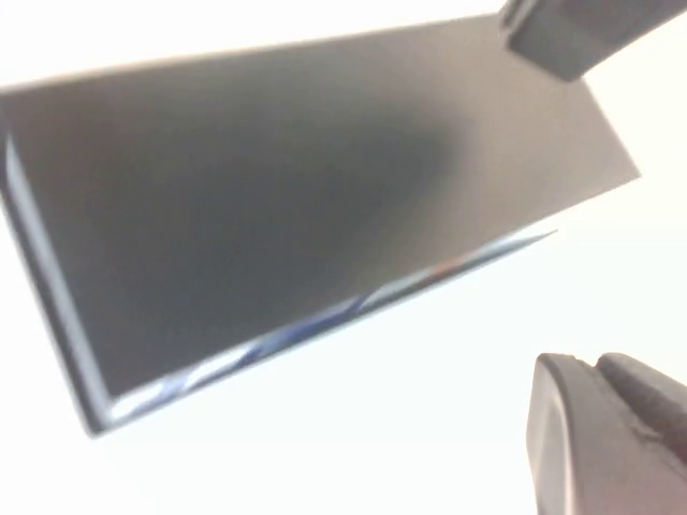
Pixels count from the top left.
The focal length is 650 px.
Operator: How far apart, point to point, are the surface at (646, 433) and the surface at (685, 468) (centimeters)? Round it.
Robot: 1 centimeter or so.
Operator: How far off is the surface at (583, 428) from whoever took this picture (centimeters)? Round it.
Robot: Maybe 8 centimeters.
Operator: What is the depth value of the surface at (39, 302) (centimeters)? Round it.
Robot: Somewhere near 19 centimeters.
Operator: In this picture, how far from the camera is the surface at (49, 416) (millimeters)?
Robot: About 176 millimeters.
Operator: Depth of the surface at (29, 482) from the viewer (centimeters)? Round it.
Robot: 17 centimeters, roughly.
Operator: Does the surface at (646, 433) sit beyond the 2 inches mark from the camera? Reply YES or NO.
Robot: YES
